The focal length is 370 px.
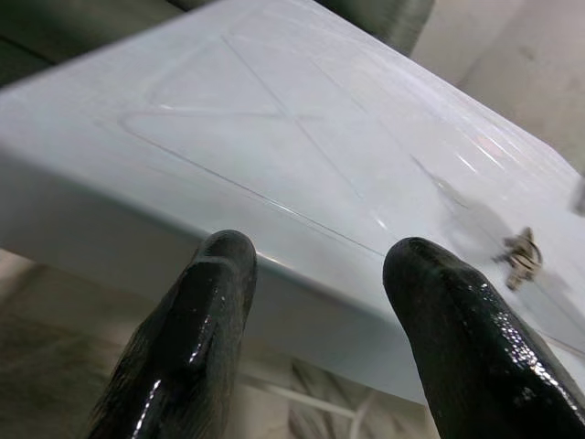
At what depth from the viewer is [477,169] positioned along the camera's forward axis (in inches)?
14.75

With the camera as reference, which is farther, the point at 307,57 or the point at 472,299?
the point at 307,57

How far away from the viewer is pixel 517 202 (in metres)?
0.358

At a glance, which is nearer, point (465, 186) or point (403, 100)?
point (465, 186)

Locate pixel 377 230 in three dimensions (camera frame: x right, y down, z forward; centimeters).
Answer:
(4.0, 0.5, 18.4)

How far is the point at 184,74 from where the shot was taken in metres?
0.205

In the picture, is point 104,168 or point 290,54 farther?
point 290,54

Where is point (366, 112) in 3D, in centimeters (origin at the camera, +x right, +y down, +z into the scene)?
(6.3, -9.5, 32.6)

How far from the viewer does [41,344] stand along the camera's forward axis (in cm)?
80.8

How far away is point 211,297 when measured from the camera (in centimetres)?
6.7

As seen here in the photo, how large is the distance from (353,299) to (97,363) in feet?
2.863

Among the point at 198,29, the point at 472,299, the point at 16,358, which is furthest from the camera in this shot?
the point at 16,358

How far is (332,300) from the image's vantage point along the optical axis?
0.138 meters

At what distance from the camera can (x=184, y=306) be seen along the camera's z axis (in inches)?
2.55

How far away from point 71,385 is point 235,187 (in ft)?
2.873

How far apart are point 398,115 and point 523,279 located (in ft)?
0.684

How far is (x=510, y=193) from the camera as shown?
37.1 cm

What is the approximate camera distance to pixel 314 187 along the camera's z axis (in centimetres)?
18.5

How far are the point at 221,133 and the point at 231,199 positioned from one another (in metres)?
0.048

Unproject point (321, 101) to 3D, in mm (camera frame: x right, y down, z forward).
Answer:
(20, -93, 290)

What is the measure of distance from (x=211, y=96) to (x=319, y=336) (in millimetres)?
137

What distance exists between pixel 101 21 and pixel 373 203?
0.972 metres

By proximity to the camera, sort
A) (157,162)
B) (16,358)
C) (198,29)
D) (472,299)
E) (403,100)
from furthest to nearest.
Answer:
(16,358), (403,100), (198,29), (157,162), (472,299)
